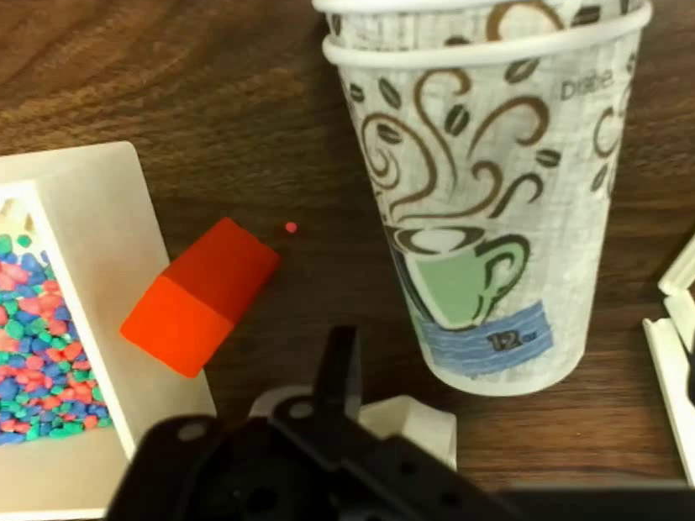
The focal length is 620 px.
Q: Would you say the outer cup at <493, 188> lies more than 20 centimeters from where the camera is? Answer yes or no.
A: no
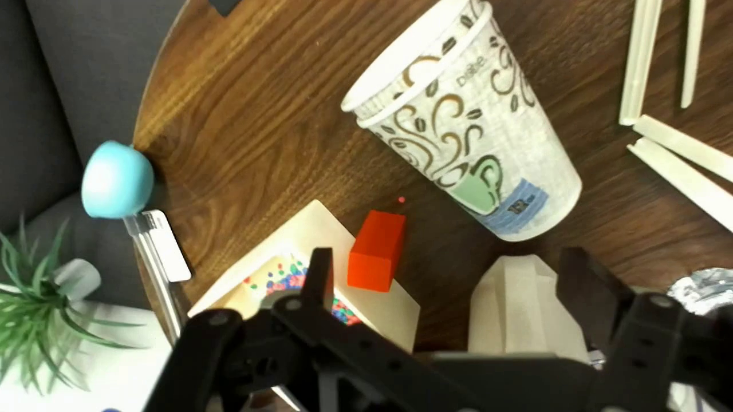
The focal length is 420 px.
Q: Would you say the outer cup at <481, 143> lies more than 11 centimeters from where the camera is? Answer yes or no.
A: yes
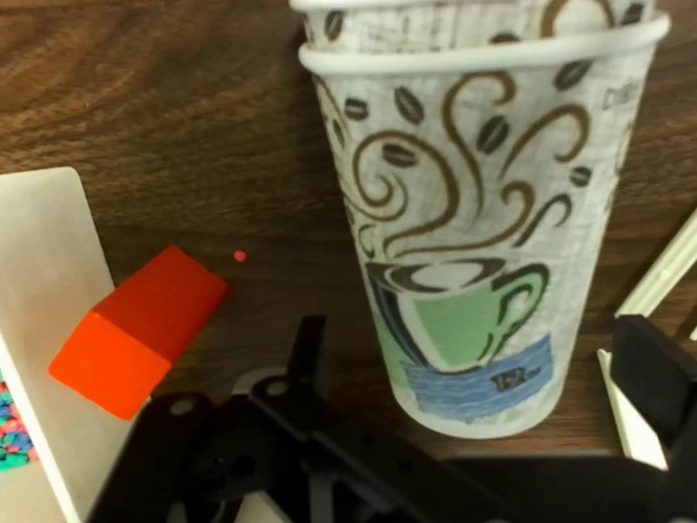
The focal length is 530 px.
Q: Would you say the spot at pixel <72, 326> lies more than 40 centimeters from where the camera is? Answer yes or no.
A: no
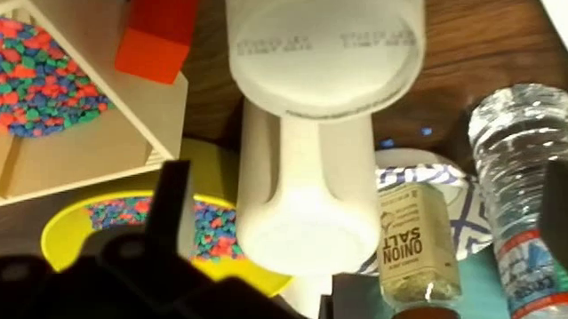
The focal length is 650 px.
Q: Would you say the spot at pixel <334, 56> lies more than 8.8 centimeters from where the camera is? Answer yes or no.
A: yes
